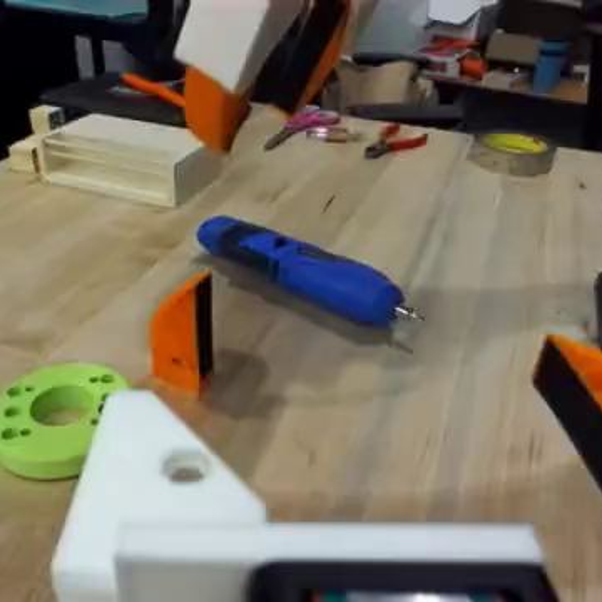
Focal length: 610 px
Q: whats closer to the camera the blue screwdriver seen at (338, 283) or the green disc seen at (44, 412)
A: green disc
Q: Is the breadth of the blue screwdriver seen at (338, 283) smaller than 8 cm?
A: Yes
